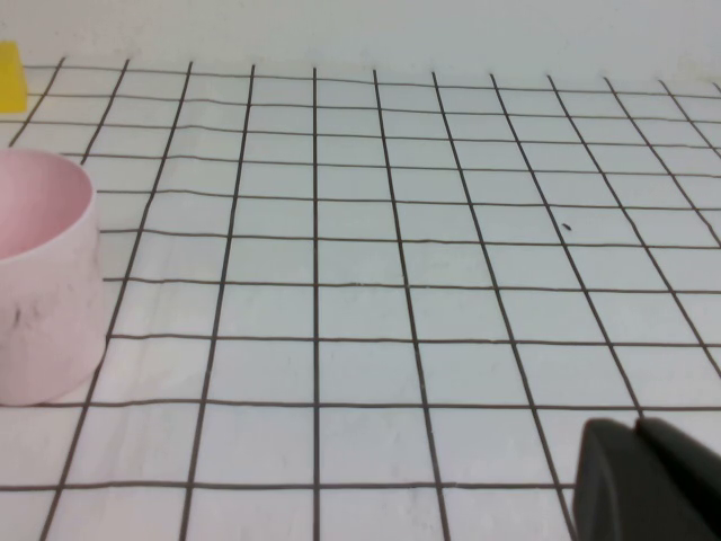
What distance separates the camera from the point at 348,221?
0.411 meters

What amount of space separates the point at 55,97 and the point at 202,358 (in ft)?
0.905

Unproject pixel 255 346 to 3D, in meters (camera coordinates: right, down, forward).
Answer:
(-0.047, 0.033, 0.331)

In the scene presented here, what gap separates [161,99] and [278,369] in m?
0.268

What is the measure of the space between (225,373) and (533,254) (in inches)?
7.64

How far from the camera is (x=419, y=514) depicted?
0.903 feet

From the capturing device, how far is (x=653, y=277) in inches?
15.58

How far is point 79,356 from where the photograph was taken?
1.026 ft

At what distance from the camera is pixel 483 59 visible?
1.852 ft

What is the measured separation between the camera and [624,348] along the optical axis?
13.87 inches

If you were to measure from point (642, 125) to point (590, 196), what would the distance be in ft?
0.385

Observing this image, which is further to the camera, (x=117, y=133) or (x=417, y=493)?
(x=117, y=133)

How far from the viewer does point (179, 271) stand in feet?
1.209

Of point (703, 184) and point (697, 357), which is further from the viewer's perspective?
point (703, 184)

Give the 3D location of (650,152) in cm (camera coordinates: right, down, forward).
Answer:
(21.6, -9.1, 49.6)

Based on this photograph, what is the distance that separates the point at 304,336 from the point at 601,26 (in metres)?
0.384

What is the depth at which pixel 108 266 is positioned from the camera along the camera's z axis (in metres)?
0.366

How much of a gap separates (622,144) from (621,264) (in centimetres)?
14.0

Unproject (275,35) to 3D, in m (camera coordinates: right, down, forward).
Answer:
(-0.060, -0.193, 0.542)

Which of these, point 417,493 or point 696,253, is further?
point 696,253

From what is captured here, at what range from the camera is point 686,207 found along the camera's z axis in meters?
0.450
